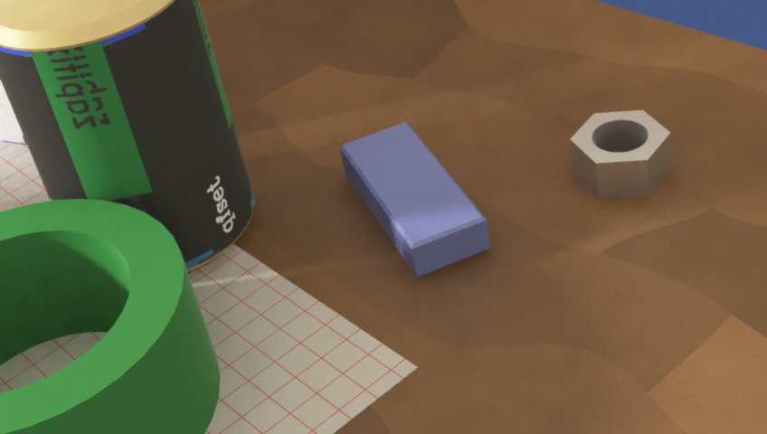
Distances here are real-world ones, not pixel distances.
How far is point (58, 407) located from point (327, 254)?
5.44 inches

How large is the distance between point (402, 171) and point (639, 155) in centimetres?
8.8

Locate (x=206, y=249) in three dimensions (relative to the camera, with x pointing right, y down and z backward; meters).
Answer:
(-0.066, 0.012, -0.464)

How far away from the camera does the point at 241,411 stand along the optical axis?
41.0 cm

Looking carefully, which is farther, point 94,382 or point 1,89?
point 1,89

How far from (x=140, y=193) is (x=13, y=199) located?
11.4 centimetres

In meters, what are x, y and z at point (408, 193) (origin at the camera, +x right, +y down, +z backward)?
(0.009, -0.009, -0.462)

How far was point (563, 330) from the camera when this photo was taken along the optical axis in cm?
41.6

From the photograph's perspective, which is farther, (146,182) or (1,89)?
(1,89)

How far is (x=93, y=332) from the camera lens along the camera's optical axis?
1.485 ft

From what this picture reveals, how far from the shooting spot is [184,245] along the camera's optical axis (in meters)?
0.46

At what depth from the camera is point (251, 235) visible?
48.3cm

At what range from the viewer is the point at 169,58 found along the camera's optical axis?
42.0 cm

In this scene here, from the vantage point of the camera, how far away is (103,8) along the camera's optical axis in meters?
0.41

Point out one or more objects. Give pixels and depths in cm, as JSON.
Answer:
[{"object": "block", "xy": [414, 199], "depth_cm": 45.8}]

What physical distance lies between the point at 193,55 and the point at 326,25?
0.589 feet

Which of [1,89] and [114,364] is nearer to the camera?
[114,364]

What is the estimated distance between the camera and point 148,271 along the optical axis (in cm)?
39.7
